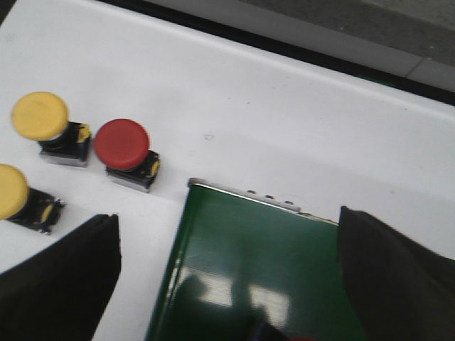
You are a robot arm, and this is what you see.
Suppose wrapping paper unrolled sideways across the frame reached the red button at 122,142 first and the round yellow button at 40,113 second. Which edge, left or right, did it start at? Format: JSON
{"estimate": "right"}
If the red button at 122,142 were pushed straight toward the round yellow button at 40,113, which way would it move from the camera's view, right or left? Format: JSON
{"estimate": "left"}
